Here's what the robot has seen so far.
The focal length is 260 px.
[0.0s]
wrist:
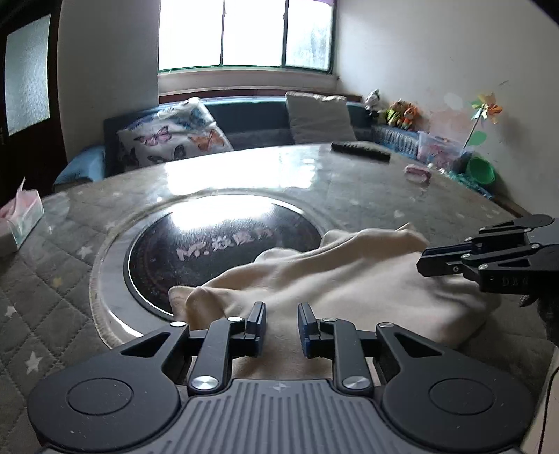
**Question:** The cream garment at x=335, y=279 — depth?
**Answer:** Roughly 0.22 m.

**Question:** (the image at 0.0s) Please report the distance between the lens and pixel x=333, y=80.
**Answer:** Roughly 2.63 m.

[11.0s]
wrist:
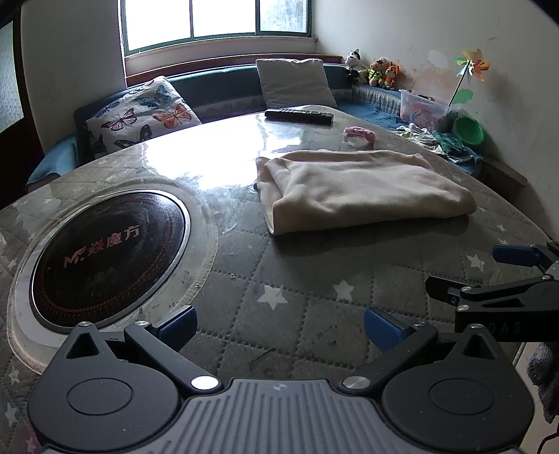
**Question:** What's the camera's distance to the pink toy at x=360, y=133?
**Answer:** Roughly 0.46 m.

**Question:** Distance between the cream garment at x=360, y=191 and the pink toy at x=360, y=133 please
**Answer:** Roughly 0.25 m.

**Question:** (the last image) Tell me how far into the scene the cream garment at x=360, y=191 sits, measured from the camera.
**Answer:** Roughly 0.28 m.

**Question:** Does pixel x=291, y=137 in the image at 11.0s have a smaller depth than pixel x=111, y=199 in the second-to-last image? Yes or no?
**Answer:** No.

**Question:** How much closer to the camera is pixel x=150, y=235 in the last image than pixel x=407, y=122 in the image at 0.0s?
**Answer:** 1.68 m.

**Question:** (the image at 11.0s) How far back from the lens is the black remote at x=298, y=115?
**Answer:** Roughly 0.56 m.

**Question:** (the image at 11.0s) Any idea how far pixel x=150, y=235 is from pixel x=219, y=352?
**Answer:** Roughly 0.17 m.

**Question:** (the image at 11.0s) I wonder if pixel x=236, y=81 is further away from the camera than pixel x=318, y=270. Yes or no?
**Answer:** Yes.

